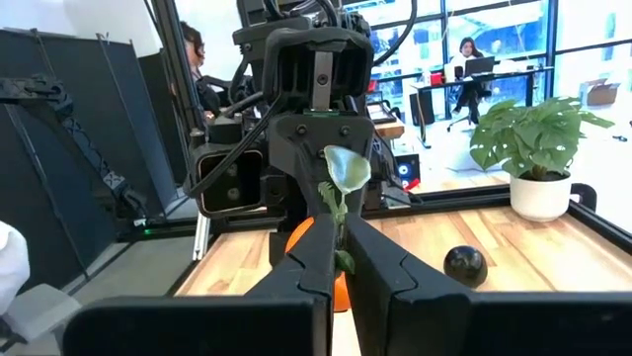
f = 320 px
**What's the distance to the spot at pixel (x=59, y=121) from the camera position? Report lengths in millimeters. Format: JSON**
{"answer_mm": 724}

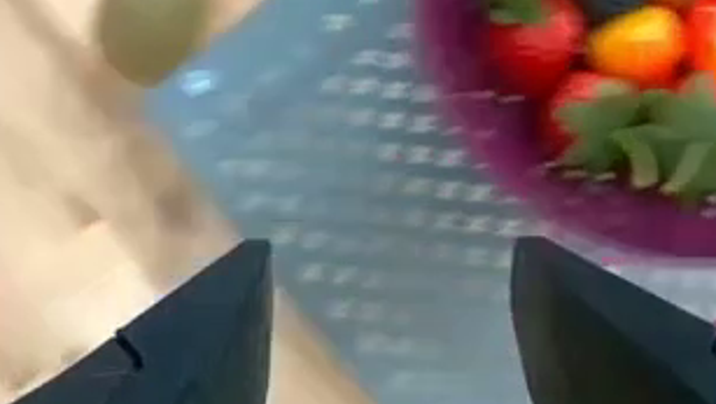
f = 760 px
**What's the distance to the spot at pixel (x=712, y=358) from the camera position? Report lengths in millimeters. Format: JSON**
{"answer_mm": 72}

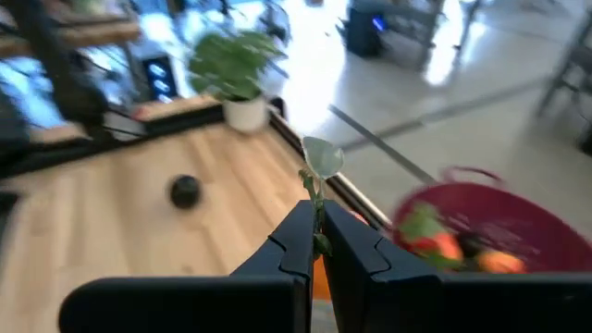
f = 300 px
**What's the distance to the spot at pixel (x=518, y=37) from the camera position? Report lengths in millimeters. Format: JSON**
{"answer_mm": 4003}

